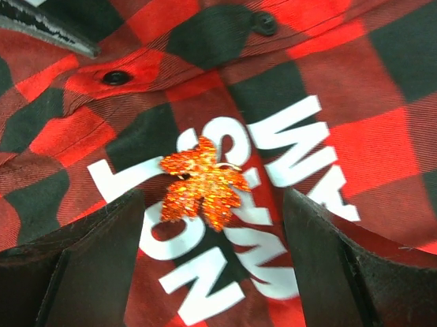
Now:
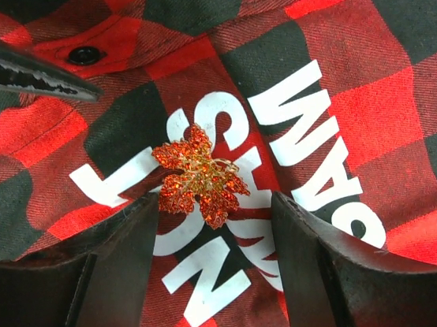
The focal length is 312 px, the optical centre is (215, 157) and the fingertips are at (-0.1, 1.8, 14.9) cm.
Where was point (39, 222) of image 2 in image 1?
[70, 213]
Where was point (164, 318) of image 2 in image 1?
[160, 313]
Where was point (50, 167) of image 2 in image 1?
[83, 168]
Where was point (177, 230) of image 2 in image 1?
[177, 238]
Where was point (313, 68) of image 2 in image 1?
[311, 102]
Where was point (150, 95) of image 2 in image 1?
[165, 114]
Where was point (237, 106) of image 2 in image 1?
[240, 131]
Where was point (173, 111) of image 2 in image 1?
[184, 130]
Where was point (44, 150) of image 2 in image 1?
[79, 153]
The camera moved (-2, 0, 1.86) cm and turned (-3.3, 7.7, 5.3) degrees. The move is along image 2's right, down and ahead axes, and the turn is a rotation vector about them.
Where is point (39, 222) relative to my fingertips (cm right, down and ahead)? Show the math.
Match in image 1: (70, 213)
Lens distortion: too large to triangulate
Depth ≈ 14.1 cm
Right of the camera ≈ -8.1 cm
Down from the camera ≈ 3.0 cm
Offset = (right, down, depth) − fingertips = (-8.1, 3.0, 14.1) − (-0.1, 1.8, 14.9) = (-8.0, 1.2, -0.8) cm
Between the fingers? no
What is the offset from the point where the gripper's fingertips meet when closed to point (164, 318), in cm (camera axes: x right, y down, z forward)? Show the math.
Match in image 1: (160, 313)
Lens distortion: small
Without the rotation = (160, 313) rotated by (3.3, -7.7, -5.3) degrees = (132, 302)
Parallax in x = 132 − 164 = -32 px
Pixels from centre = 132 − 215 = -83 px
Depth = (focal length × move right − pixels from centre × move ahead) / parallax = (312 × (-2) − (-83) × 1.86) / (-32) = (-624 − (-154.38)) / (-32) = -469.62 / (-32) = 14.7 cm
Right of the camera = (x − centre x) × depth / focal length = (164 − 215) × 14.7 / 312 = -2.4 cm
Down from the camera = (y − centre y) × depth / focal length = (318 − 157) × 14.7 / 312 = 7.6 cm
Offset = (right, down, depth) − fingertips = (-2.4, 7.6, 14.7) − (-0.1, 1.8, 14.9) = (-2.3, 5.8, -0.2) cm
Between the fingers? no
